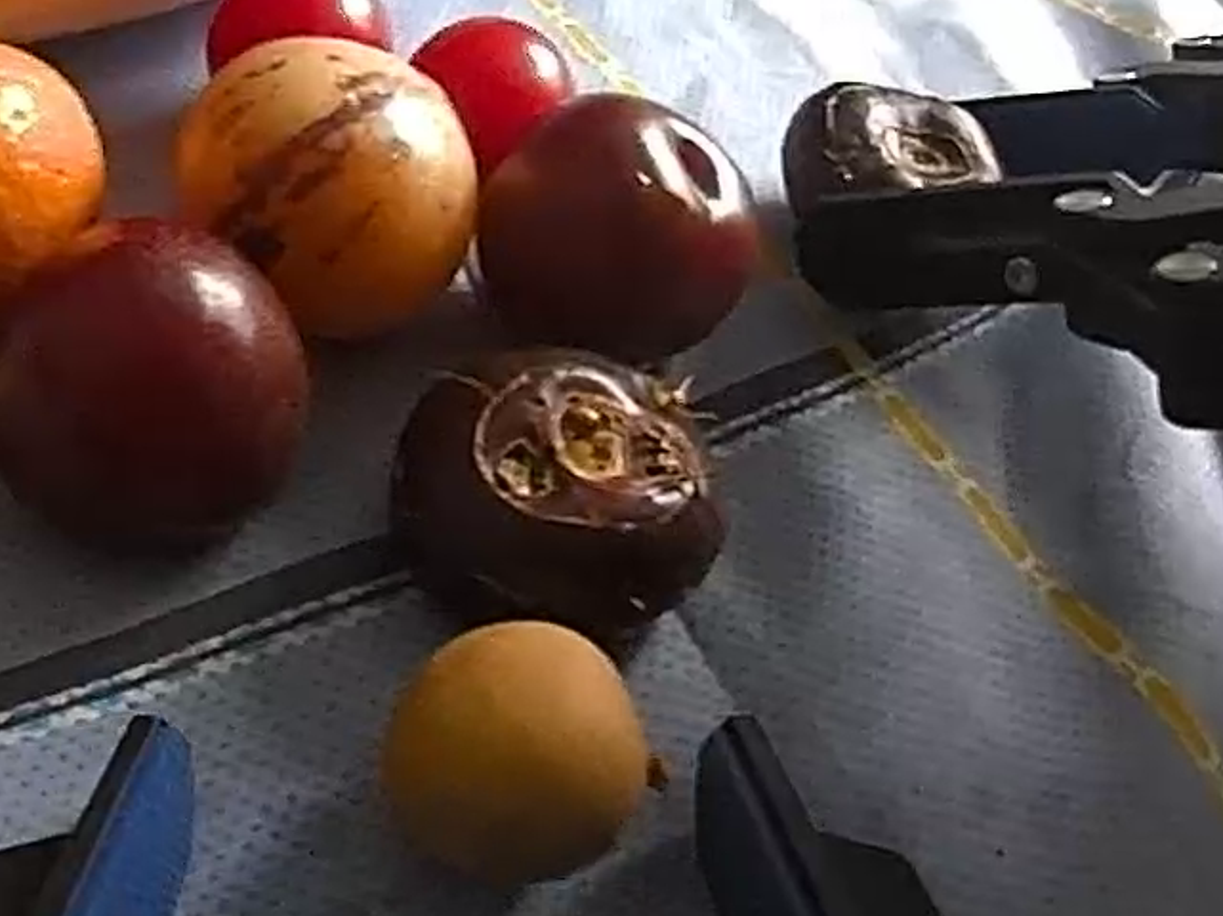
Suppose a robot must pull the dark red fruit at pixel (145,399), not push it, so it lines up with the image centre. Which side of the dark red fruit at pixel (145,399) should the gripper hold, left or right? Answer: right
If the image were flipped top to bottom before planning, on which side, right or left, would the dark red fruit at pixel (145,399) appear? Answer: left
